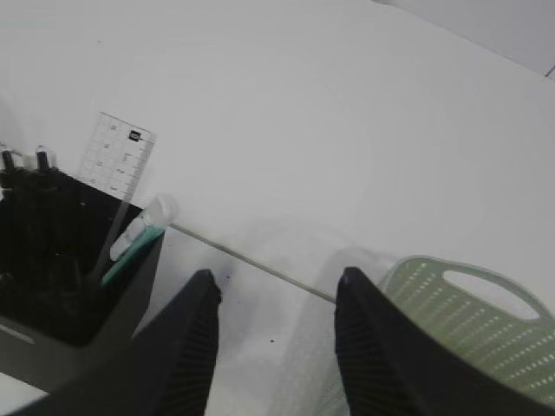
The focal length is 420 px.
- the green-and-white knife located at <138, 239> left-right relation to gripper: left
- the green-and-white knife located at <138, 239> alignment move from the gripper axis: left by 68 mm, down by 39 mm
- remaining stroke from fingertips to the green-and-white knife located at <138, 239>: 89 mm
